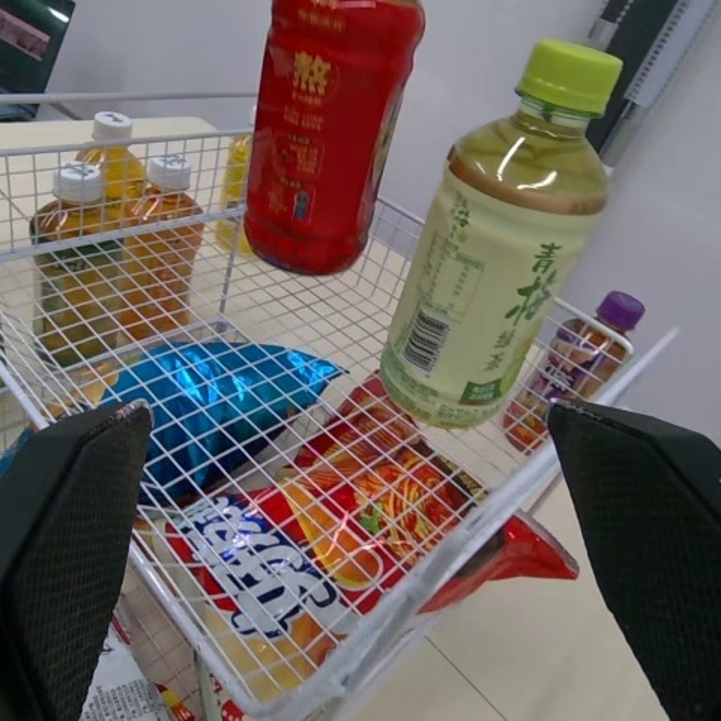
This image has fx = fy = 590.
* **the white cap at <170, 171> depth value (meters):** 0.395
* **camera depth of the purple-capped bottle (meters):** 0.461
* **the green cap at <570, 75> - width (meters):** 0.028
* **the green cap at <570, 75> range from camera (meters):** 0.179
